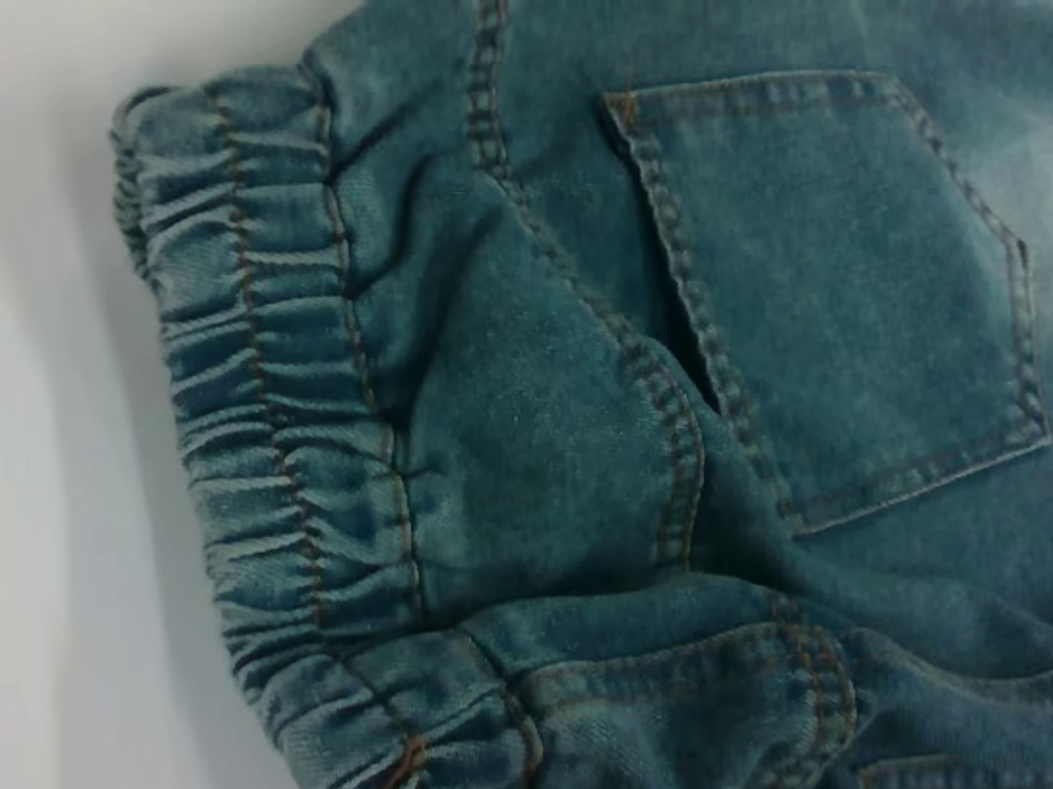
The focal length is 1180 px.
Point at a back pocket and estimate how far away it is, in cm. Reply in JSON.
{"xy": [852, 280], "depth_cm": 31.8}
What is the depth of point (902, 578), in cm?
28.8
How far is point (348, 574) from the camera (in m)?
0.23
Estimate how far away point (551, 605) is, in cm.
24.0
